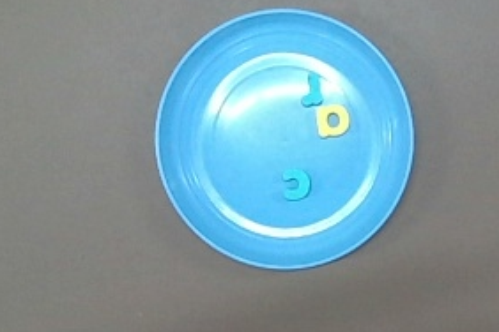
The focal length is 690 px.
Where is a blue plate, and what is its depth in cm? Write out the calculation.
Position in the image: (284, 124)
Endpoints: (284, 9), (284, 269)
Size in pixels = 269 − 9 = 260 px
True size ≈ 19.9 cm
Distance from the camera = focal length × true size ÷ size in pixels = 690 × 19.9 ÷ 260 = 52.8 cm
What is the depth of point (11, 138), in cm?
55.1
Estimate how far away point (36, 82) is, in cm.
54.4
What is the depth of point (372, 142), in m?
0.54
